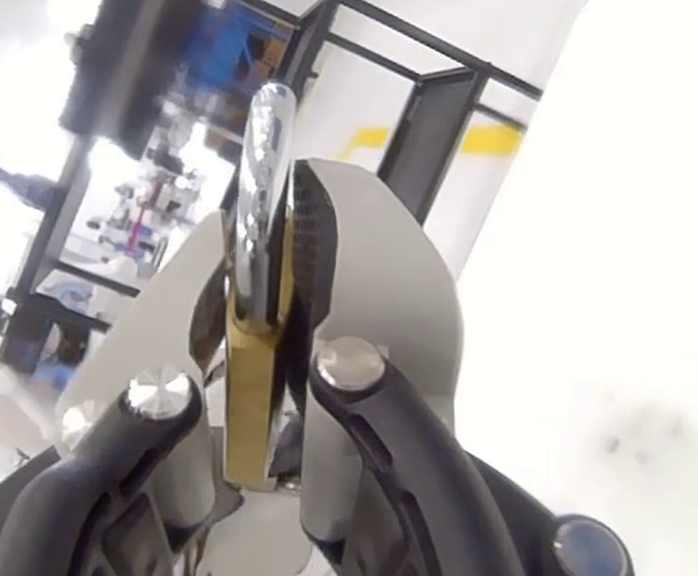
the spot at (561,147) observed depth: 605 millimeters
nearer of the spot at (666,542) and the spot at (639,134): the spot at (666,542)
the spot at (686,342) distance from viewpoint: 412 millimeters
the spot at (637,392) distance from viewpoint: 434 millimeters
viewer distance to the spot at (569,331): 512 millimeters
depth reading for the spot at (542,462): 490 millimeters
